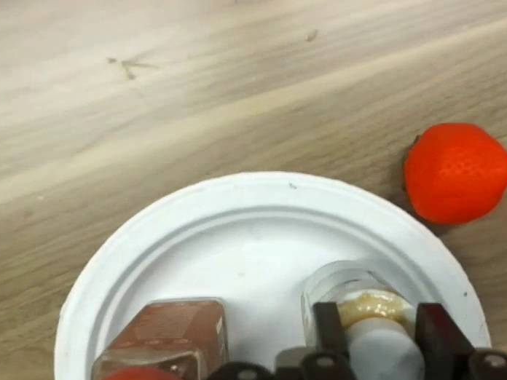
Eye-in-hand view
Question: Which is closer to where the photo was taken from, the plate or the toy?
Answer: toy

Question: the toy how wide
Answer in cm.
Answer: 4.4

